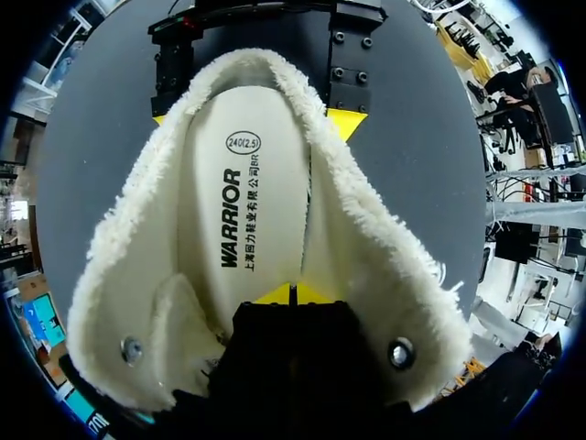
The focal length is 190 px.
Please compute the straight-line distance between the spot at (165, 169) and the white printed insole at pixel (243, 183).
~0.038 metres

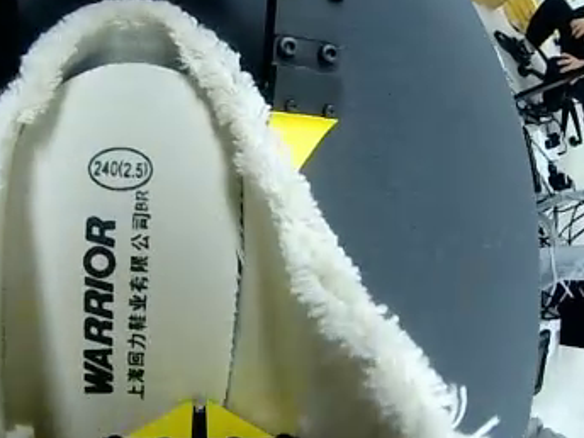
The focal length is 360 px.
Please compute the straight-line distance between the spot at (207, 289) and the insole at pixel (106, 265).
~0.027 metres

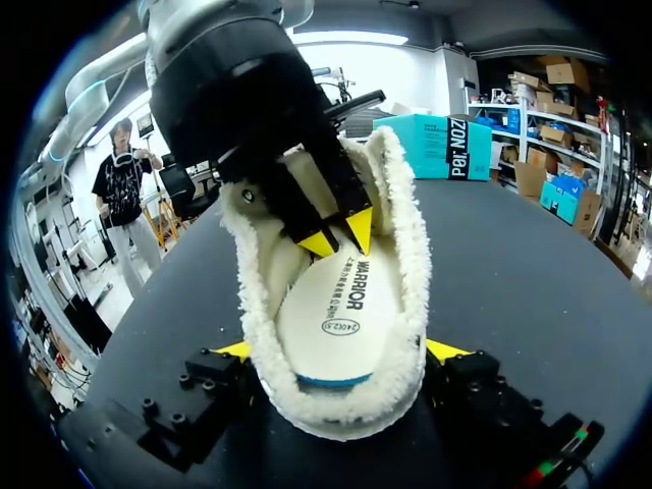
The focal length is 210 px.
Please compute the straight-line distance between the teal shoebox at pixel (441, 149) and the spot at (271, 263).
~0.438 metres

